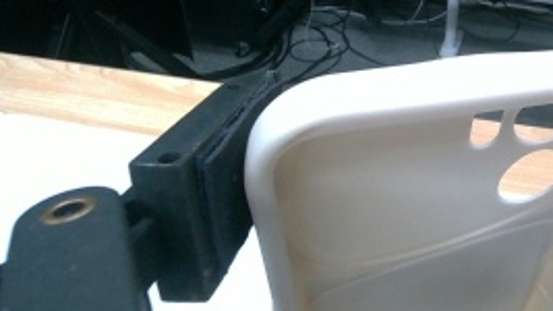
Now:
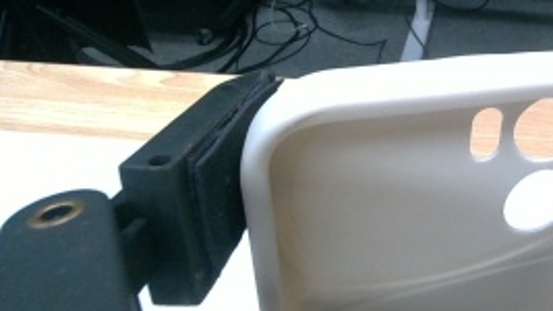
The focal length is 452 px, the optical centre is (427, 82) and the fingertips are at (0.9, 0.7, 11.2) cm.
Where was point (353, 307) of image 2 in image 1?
[356, 281]
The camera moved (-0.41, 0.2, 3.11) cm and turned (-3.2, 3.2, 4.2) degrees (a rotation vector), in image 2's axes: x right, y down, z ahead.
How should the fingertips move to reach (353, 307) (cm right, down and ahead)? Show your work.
Match in image 1: (356, 281)
Lens distortion: small
Without the rotation = (356, 281) rotated by (3.2, -3.2, -4.2) degrees = (346, 259)
Disparity in y = 259 − 307 = -48 px
Pixels from centre = 259 − 82 = 177 px
Depth = (focal length × move down − pixels from centre × move ahead) / disparity = (452 × 0.2 − 177 × 3.11) / (-48) = (90.4 − 550.47) / (-48) = -460.07 / (-48) = 9.6 cm
Right of the camera = (x − centre x) × depth / focal length = (353 − 427) × 9.6 / 452 = -1.6 cm
Down from the camera = (y − centre y) × depth / focal length = (307 − 82) × 9.6 / 452 = 4.8 cm
From the fingertips = (right, down, depth) − fingertips = (-1.6, 4.8, 9.6) − (0.9, 0.7, 11.2) = (-2.5, 4.1, -1.6) cm
Is that point where the fingertips would close? no
